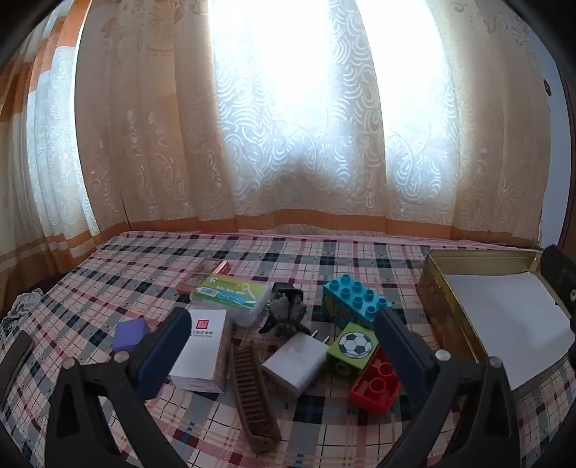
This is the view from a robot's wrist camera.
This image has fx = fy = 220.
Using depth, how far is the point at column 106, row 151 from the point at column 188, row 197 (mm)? Approximately 269 millimeters
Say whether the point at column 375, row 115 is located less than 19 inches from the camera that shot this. Yes
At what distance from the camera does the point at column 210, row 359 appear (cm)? Approximately 15.0 centimeters
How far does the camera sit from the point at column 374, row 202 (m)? Approximately 0.347 meters
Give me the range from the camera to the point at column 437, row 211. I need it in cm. Approximately 32.2 centimeters
